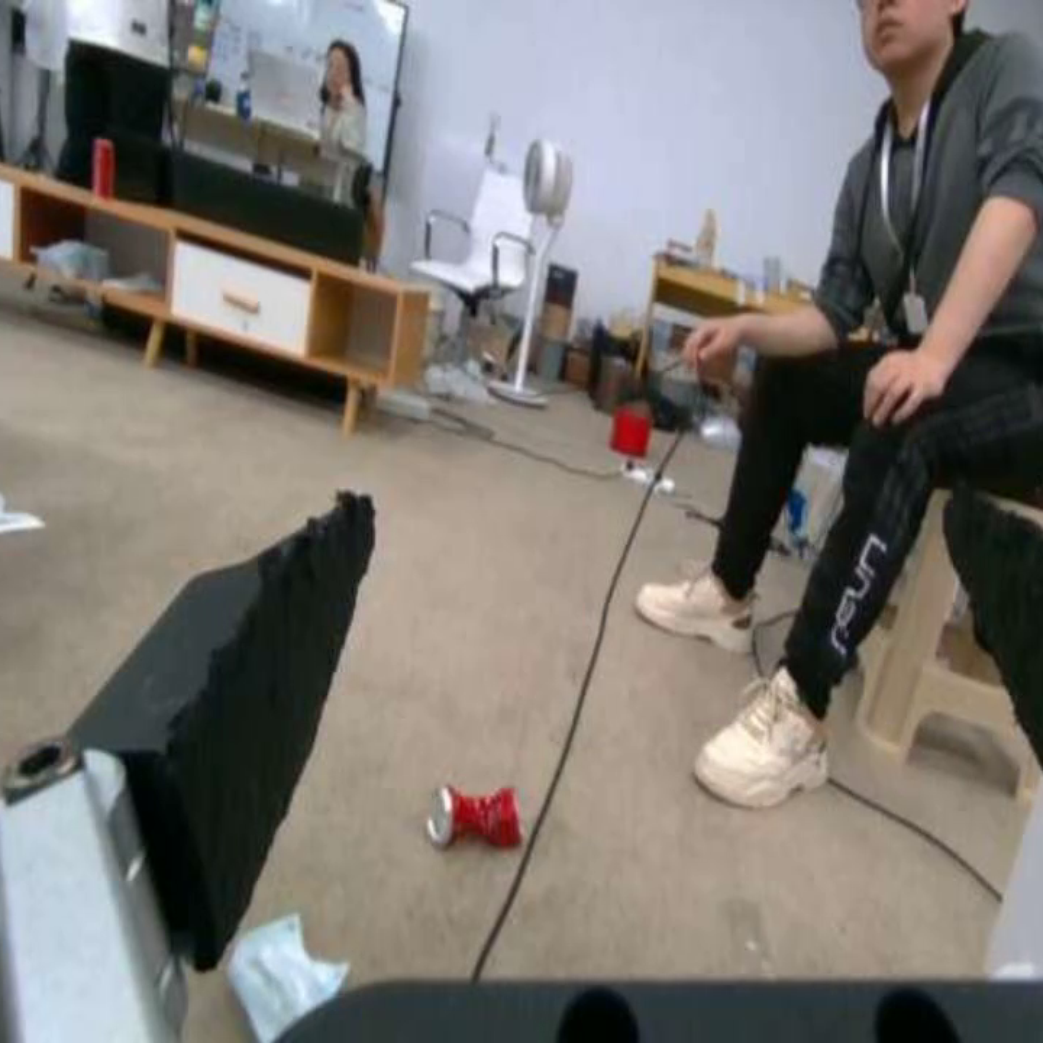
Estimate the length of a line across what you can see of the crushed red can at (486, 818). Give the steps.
True size ~ 10.9 cm
Edge pixels: (429, 817), (520, 819)
Apparent size = sqrt((520 - 429)**2 + (819 - 817)**2) = 91 px
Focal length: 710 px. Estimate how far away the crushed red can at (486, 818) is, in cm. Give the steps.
Depth = focal length * true size / apparent size = 710 * 10.9 / 91 = 85.0 cm
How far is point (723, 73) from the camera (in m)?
4.876
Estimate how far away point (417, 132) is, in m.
5.149
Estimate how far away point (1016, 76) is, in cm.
122.1
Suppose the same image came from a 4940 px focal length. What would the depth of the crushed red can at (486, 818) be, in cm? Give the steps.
Depth = focal length * true size / apparent size = 4940 * 10.9 / 91 = 591.7 cm
